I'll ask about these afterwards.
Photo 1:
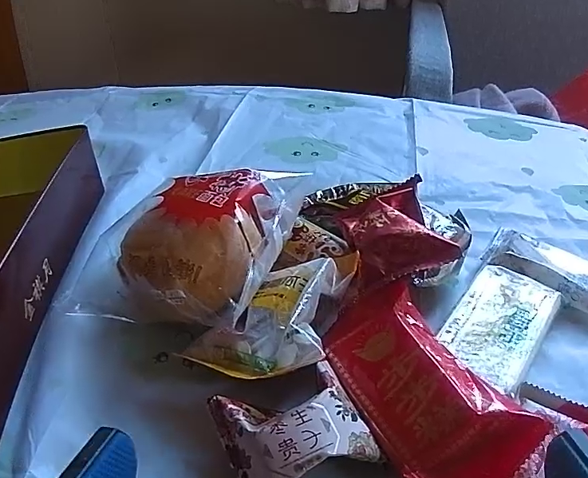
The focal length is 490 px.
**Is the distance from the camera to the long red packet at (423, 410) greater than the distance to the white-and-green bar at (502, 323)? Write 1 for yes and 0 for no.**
0

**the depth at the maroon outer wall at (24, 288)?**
~232mm

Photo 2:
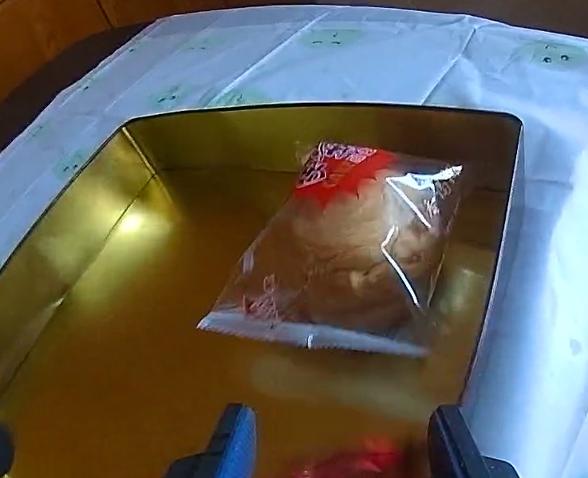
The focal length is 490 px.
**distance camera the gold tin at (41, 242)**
~298mm

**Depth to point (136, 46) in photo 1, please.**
~1503mm

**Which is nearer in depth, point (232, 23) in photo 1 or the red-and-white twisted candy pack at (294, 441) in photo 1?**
The red-and-white twisted candy pack at (294, 441) in photo 1

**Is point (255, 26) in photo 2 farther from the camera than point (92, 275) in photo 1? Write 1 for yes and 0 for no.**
1

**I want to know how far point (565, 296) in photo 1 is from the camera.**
~257mm

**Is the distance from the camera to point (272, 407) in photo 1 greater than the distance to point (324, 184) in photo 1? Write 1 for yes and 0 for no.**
0

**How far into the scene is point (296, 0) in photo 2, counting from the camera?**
~1656mm

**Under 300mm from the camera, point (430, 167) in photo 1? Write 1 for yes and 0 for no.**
0

